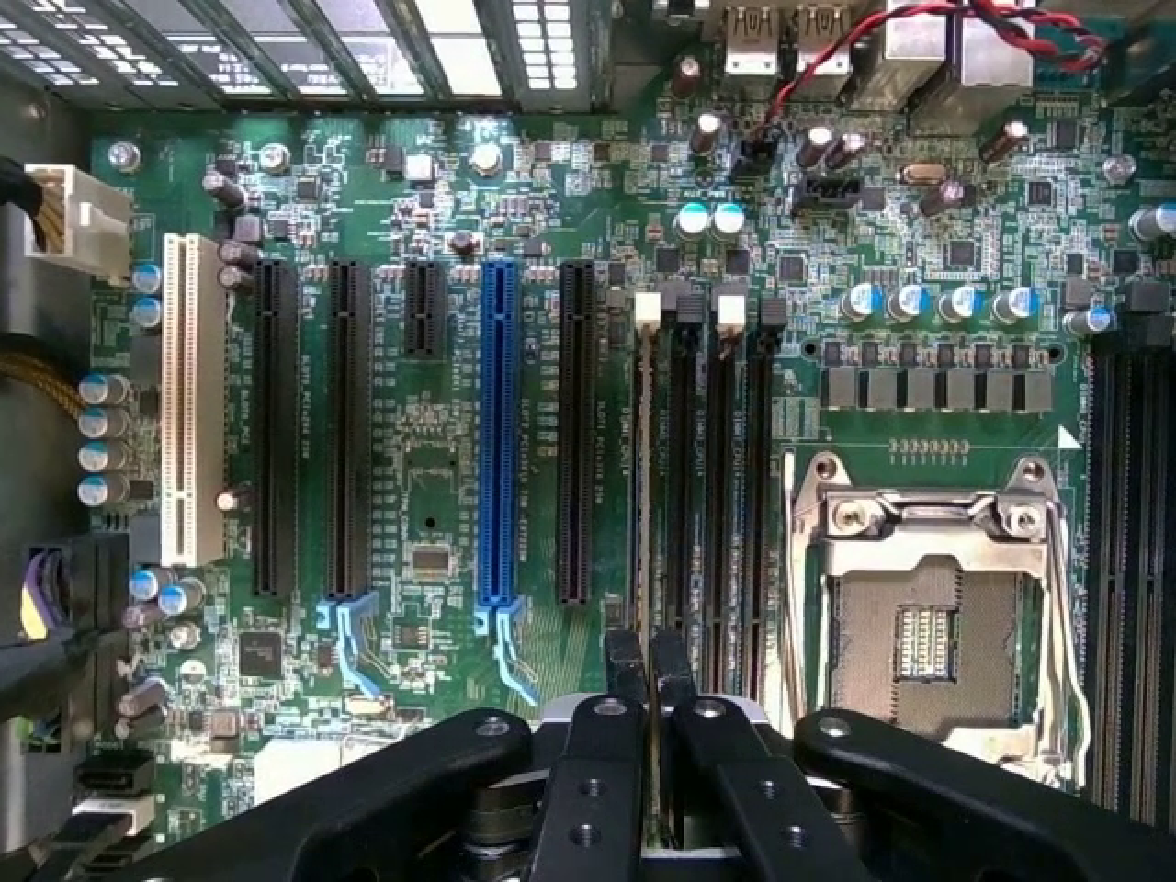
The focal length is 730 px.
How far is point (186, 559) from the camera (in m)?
0.18
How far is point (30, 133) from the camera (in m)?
0.18
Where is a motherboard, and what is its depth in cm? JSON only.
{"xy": [548, 381], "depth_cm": 19.6}
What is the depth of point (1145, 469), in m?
0.19
